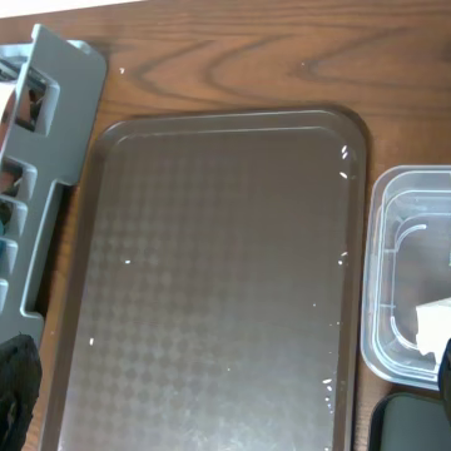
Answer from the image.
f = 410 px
Q1. What translation, sideways and vertical only, points the jaws at the dish rack located at (55, 68)? Roughly is fine.
A1. 0.19 m to the left, 0.04 m up

Q2. how far forward along the tool axis is the dish rack located at (55, 68) relative to the finger tips
Roughly is fine.
A2. Approx. 0.38 m

